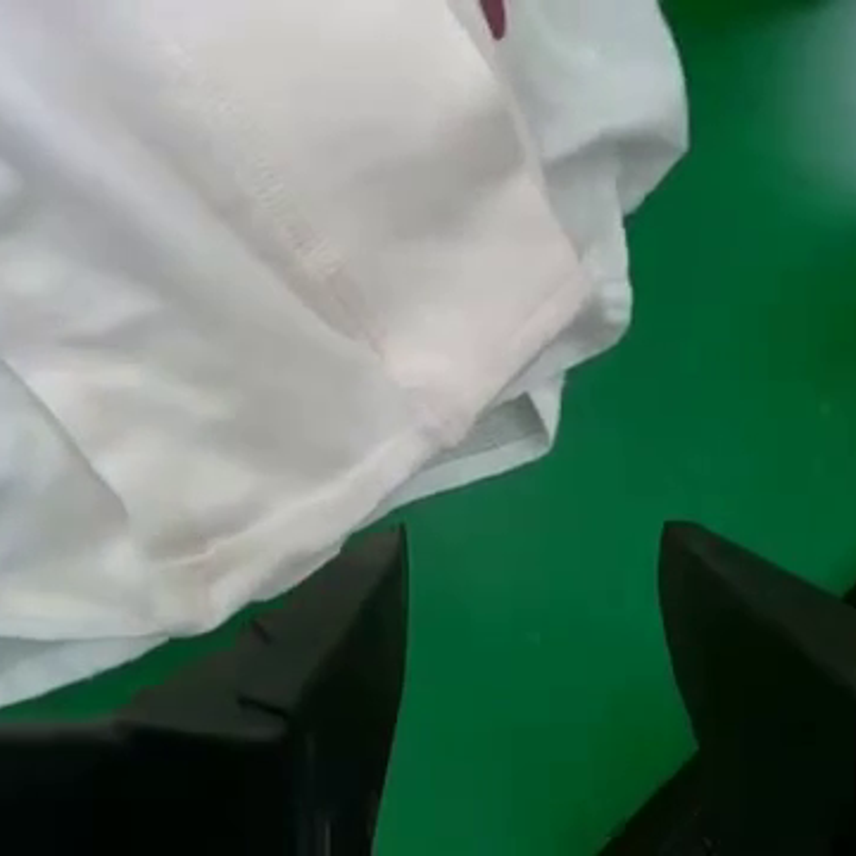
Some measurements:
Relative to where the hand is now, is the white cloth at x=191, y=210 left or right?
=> left
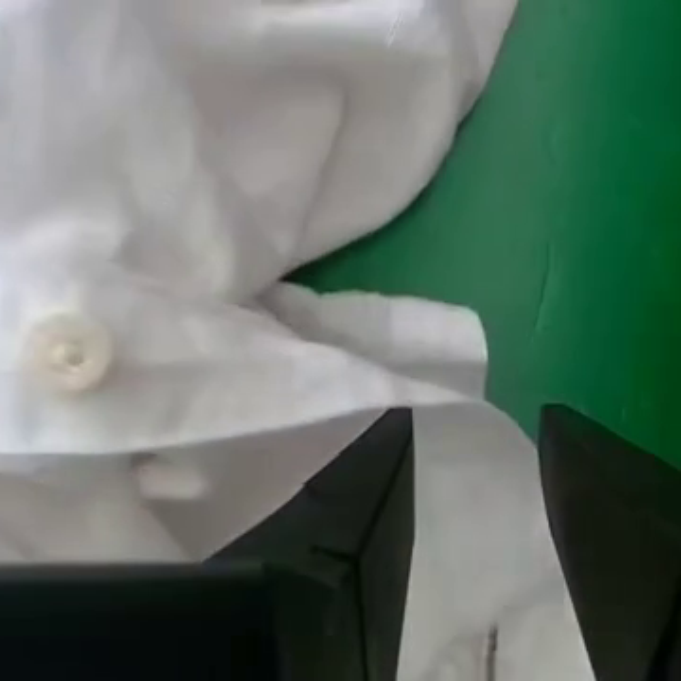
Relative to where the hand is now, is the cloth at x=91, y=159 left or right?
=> left
